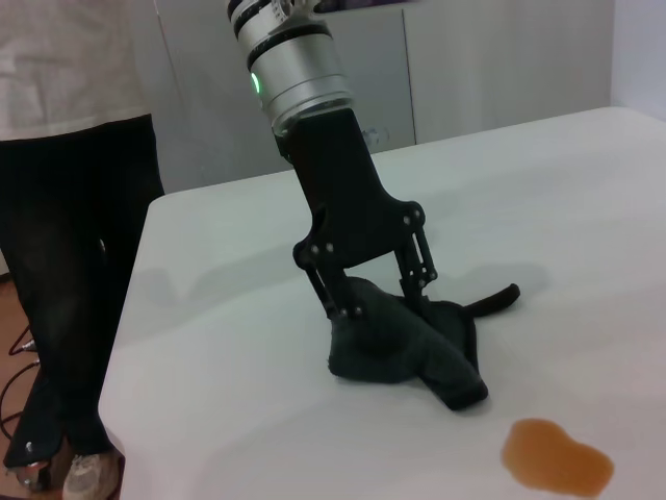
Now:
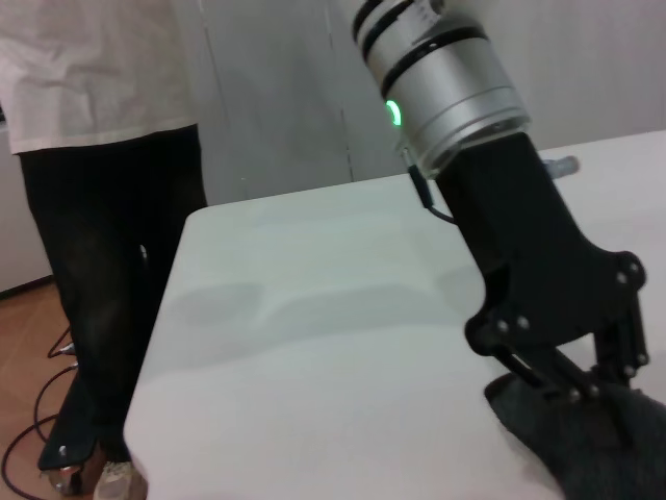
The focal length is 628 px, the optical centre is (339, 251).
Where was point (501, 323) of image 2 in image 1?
moved
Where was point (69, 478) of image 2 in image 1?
[36, 474]
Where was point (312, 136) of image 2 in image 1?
[268, 123]
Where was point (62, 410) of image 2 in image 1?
[27, 408]
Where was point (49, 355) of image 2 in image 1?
[10, 353]
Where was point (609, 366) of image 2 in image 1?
moved
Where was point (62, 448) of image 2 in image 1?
[29, 444]
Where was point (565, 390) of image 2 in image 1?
moved
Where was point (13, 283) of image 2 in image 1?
out of view
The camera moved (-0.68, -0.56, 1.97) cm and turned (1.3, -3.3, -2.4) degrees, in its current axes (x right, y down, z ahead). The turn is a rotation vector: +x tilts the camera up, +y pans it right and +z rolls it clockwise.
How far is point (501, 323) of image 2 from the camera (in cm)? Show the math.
In image 1: it moved, so can't triangulate
Depth by eye ≈ 28.2 cm
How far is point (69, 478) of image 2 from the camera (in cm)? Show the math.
In image 1: (36, 474)
Lens distortion: small
Corrected for the turn = (36, 474) rotated by (-1.3, 3.3, 2.4) degrees = (68, 472)
Parallax in y = 472 - 478 = -6 px, too small to triangulate
Depth by eye ≈ 144.5 cm
